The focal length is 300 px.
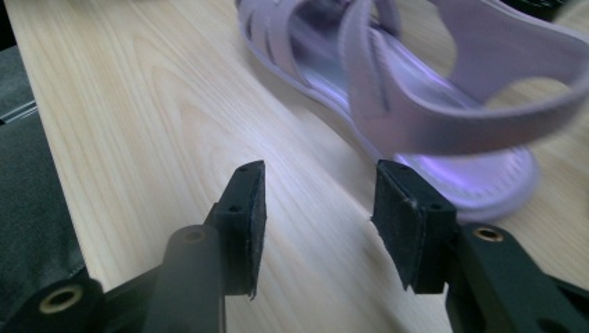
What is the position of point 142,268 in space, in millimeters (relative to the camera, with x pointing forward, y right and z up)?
(122, -62, -42)

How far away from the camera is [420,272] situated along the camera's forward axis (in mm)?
74

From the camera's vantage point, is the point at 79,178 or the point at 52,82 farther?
the point at 52,82

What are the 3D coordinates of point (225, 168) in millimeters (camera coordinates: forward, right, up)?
(144, -32, -1)

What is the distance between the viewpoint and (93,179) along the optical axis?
0.15 m

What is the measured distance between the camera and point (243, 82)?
6.86 inches

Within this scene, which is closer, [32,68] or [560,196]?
[560,196]

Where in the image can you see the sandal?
(416, 89)

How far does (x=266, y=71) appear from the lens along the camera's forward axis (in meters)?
0.18

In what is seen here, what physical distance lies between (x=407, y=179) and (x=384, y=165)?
1.0cm

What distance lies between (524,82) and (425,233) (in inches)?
5.34

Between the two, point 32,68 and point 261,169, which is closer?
point 261,169

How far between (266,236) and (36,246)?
0.834 feet

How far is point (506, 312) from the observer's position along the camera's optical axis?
0.05 meters

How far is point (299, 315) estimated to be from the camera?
0.11m

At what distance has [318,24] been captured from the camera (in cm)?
17.0

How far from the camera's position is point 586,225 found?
0.12 meters
